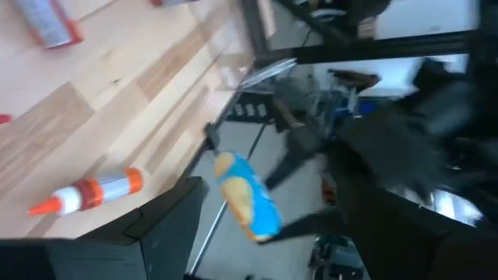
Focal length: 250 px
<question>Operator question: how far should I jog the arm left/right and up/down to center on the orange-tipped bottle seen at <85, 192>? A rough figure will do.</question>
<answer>left by 8 inches / down by 4 inches</answer>
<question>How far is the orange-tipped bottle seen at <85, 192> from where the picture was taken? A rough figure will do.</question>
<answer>11 inches</answer>
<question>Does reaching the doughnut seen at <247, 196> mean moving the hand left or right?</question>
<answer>left</answer>
